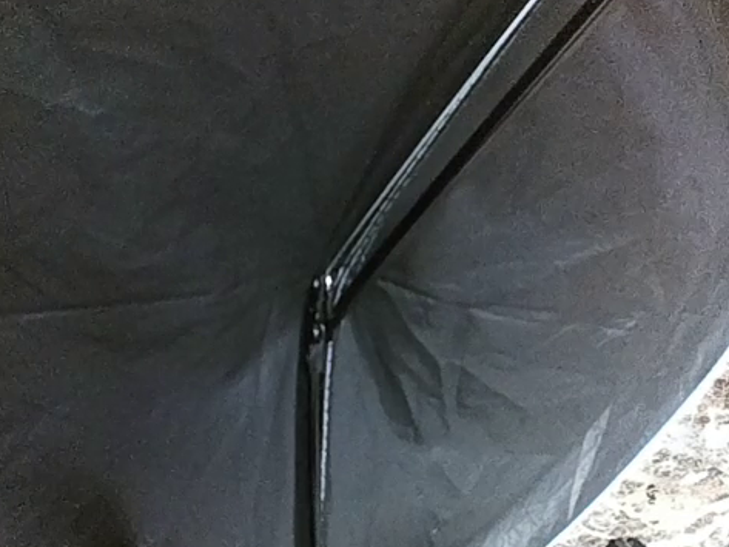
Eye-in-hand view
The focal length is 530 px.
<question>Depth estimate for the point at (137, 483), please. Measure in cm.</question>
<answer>Its depth is about 9.8 cm.</answer>
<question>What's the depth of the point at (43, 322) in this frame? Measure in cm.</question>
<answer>About 8.3 cm from the camera.</answer>
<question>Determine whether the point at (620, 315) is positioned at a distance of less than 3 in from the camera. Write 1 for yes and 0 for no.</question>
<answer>0</answer>
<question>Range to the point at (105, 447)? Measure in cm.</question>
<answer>The point at (105, 447) sits about 9.3 cm away.</answer>
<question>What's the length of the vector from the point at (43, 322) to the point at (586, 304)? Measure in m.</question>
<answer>Somewhere around 0.162 m.</answer>
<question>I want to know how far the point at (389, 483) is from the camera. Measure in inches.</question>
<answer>Looks like 5.6 in.</answer>
